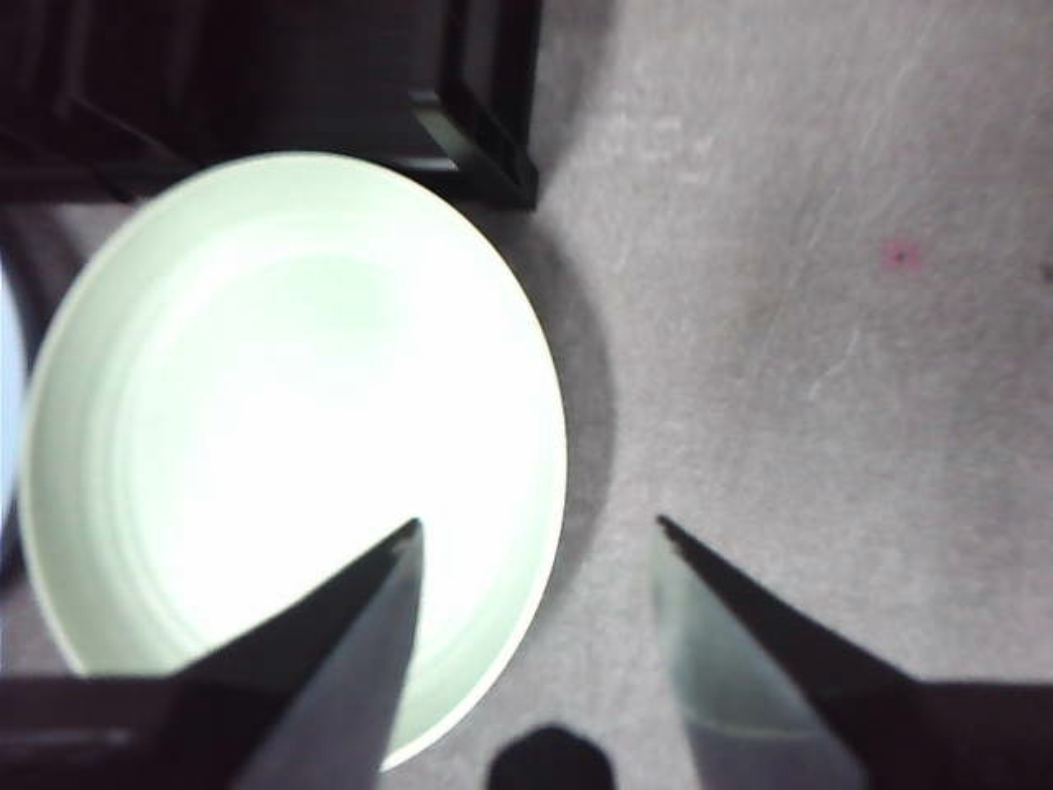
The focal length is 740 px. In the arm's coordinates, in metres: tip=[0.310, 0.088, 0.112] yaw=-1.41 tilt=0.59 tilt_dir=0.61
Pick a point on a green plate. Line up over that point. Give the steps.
Green plate: at (298, 361)
Where the gripper would land: (626, 525)
Error right in the image: about -0.117 m
Error up in the image: about 0.055 m
Image right, in the arm's axes = (cos(yaw), sin(yaw)) = (cos(-1.41), sin(-1.41)) = (0.160, -0.987)
Image up, in the arm's axes = (-sin(yaw), cos(yaw)) = (0.987, 0.160)
Move = error right * image right + error up * image up = -0.117 * (0.160, -0.987) + 0.055 * (0.987, 0.160) = (0.036, 0.124) m
Target = tip + move = (0.310, 0.088) + (0.036, 0.124) = (0.346, 0.212) m
Distance to move = sqrt(0.036^2 + 0.124^2) = 0.129 m
Already lined up (within 0.02 m)? 0.129 >= 0.02, so no
